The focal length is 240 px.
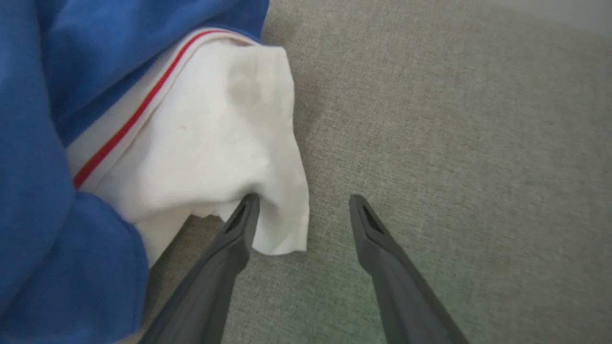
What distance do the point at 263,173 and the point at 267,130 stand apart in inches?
0.80

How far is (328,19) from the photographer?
0.560 feet

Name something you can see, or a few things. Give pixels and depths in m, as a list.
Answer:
- white sleeve (215, 143): 0.096 m

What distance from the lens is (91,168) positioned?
0.093 m

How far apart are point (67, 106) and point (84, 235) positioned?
49mm

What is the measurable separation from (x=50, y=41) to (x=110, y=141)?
4.0cm

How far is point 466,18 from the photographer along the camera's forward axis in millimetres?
171

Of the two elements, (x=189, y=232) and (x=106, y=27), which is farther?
(x=189, y=232)

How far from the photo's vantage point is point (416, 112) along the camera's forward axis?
144mm

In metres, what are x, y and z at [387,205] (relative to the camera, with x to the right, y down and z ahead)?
(0.044, 0.018, 0.125)

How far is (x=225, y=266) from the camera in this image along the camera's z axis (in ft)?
0.247

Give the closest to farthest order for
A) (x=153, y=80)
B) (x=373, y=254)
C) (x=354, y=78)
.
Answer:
1. (x=373, y=254)
2. (x=153, y=80)
3. (x=354, y=78)

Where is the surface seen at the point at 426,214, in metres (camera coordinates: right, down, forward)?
(0.064, 0.023, 0.124)

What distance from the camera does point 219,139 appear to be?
96mm

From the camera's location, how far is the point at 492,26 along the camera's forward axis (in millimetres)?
168

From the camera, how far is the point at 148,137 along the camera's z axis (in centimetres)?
9.9

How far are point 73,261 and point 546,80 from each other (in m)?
0.271

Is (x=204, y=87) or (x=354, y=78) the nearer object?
(x=204, y=87)
